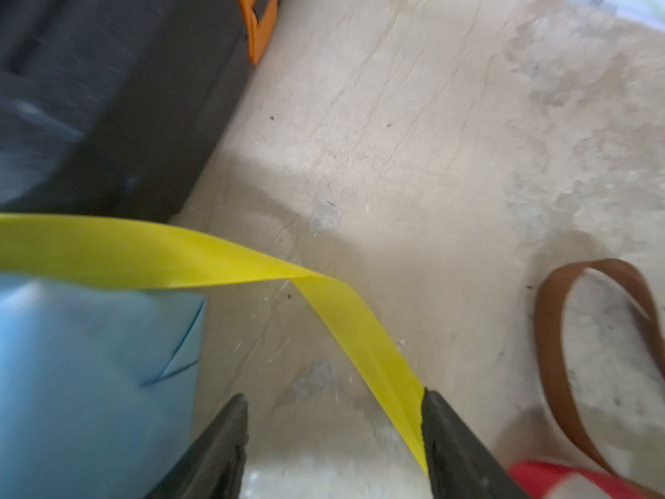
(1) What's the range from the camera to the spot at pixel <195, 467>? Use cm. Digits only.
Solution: 6.4
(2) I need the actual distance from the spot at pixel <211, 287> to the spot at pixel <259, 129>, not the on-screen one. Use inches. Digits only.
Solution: 3.0
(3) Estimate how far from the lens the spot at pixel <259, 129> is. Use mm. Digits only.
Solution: 143
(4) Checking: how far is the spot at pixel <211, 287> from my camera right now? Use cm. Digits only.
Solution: 12.5
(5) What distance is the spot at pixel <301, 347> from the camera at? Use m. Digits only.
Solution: 0.124
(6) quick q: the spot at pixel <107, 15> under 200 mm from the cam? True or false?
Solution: true
